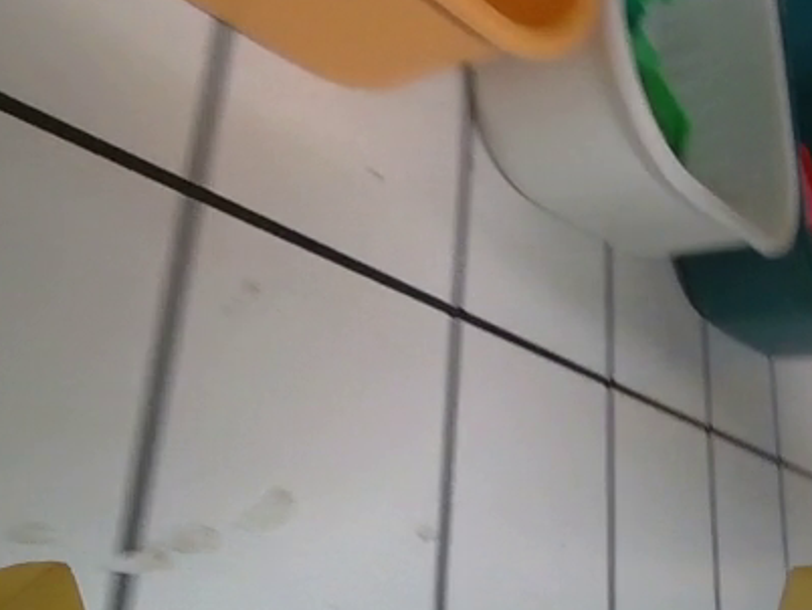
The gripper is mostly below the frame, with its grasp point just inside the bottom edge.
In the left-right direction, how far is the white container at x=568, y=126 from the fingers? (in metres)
0.046 m to the right
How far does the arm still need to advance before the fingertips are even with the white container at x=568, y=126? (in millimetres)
roughly 188 mm
